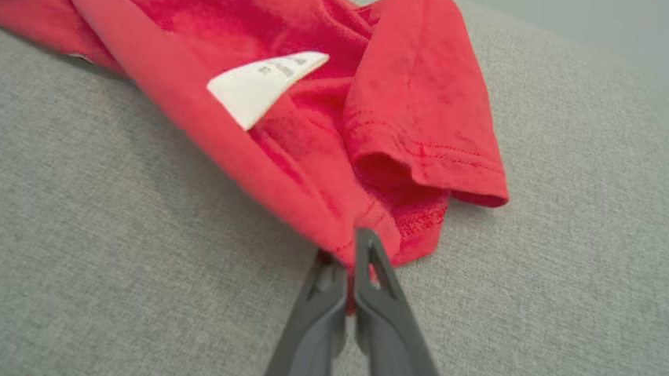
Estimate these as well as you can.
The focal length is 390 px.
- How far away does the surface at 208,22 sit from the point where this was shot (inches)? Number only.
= 8.2
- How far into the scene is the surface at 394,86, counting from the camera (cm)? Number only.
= 16.7
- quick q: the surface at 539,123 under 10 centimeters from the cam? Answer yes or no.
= no
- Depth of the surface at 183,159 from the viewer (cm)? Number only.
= 17.9
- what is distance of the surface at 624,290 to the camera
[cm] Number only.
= 17.7
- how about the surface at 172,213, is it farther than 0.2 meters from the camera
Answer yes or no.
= no
